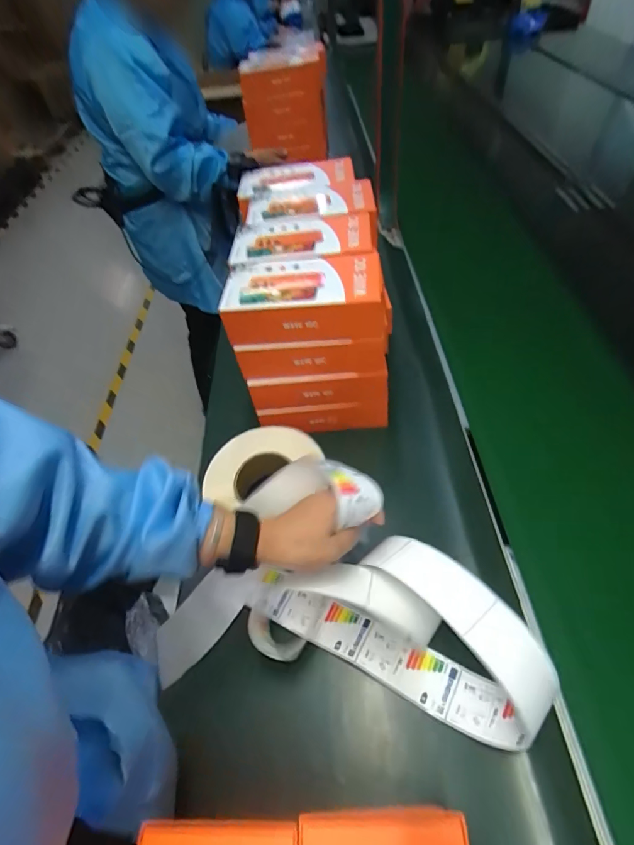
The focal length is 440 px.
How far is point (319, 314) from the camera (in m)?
0.506
